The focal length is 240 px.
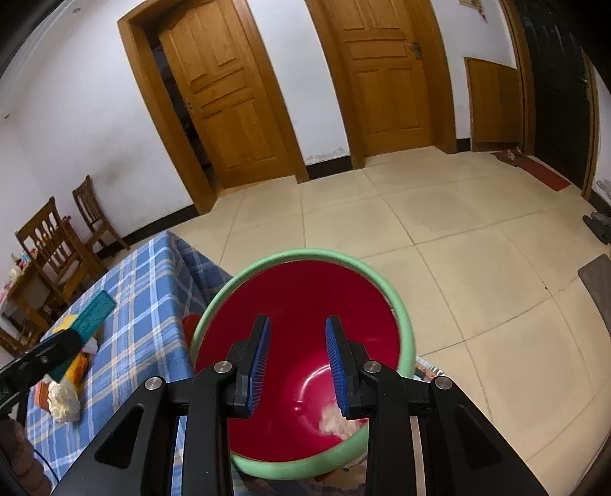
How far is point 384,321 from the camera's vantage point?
0.767 feet

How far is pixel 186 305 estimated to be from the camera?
1.301 ft

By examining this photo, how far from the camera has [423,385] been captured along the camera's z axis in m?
0.070

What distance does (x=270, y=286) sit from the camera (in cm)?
31.4

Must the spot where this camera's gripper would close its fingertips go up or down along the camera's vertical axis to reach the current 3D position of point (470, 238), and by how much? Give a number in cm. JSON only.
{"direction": "up", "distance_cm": 14.5}

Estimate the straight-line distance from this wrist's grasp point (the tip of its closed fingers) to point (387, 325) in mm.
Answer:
136

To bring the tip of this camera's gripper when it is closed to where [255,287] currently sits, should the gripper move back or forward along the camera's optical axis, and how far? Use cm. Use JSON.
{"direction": "forward", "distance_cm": 17.9}

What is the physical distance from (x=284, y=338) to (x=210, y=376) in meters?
0.314

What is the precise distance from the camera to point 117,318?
0.898 feet

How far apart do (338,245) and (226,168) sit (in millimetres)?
1505

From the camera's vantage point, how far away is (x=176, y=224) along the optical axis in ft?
6.493

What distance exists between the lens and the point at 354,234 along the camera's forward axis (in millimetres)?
1150

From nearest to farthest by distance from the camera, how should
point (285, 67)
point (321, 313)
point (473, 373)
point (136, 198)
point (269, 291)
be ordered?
point (269, 291) → point (321, 313) → point (473, 373) → point (285, 67) → point (136, 198)

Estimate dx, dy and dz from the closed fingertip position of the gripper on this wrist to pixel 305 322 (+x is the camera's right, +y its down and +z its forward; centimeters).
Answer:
(0.7, 5.9, 23.4)

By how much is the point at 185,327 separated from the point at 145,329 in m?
0.056

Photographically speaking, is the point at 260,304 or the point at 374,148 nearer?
the point at 260,304

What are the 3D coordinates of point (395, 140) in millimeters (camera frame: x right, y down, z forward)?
(832, -1060, 1751)

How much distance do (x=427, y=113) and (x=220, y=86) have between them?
179.7 centimetres

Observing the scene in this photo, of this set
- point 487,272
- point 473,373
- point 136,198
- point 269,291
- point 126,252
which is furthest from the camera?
point 126,252

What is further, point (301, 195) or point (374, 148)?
point (374, 148)

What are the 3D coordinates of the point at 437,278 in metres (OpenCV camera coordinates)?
(0.534, 0.068, 0.809)

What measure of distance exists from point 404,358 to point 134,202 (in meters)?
2.392

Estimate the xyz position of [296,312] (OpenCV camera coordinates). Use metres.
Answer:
(-0.005, 0.076, 0.349)

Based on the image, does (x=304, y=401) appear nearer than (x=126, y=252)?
Yes

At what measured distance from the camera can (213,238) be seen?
1552mm

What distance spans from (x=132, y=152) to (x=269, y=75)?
1.276 meters

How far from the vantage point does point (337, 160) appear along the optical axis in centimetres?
167.4
